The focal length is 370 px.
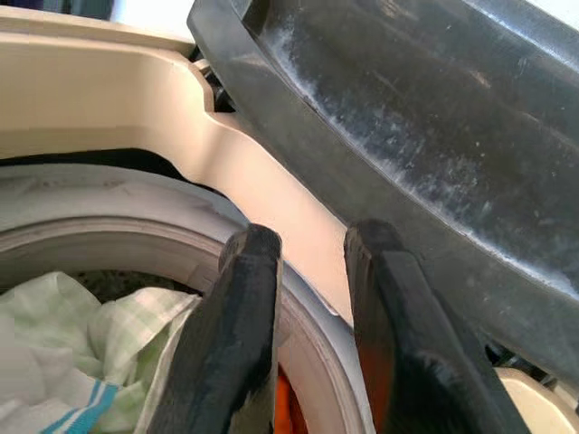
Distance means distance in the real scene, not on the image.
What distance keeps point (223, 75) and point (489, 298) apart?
0.265 m

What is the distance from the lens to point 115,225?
357 millimetres

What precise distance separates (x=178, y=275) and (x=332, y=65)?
10.95 inches

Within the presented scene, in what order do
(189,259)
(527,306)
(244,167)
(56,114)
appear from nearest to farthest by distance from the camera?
(527,306)
(56,114)
(244,167)
(189,259)

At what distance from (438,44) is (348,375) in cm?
29.0

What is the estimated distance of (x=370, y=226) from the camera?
3.71 inches

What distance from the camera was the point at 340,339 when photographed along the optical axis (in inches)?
14.08

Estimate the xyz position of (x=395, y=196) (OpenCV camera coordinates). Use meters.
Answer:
(0.076, -0.011, 0.264)

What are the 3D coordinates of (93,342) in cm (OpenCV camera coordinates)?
(-15.5, 10.3, 28.8)

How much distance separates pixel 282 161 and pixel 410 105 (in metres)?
0.105

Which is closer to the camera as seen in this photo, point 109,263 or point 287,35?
point 287,35

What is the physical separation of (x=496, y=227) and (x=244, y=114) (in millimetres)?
211

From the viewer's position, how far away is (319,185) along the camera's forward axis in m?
0.283

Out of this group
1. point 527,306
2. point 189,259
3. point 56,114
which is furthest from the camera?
point 189,259

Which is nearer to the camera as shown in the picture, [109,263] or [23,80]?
[23,80]

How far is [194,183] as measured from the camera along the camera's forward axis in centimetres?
38.2

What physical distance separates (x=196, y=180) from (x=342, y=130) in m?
0.152

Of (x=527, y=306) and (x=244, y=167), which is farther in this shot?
(x=244, y=167)

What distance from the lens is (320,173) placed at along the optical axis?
0.925ft

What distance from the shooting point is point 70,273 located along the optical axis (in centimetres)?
34.7

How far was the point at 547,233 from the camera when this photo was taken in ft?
0.766

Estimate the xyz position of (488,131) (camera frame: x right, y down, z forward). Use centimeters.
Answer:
(13.0, -5.3, 24.1)

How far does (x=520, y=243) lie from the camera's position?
242 mm
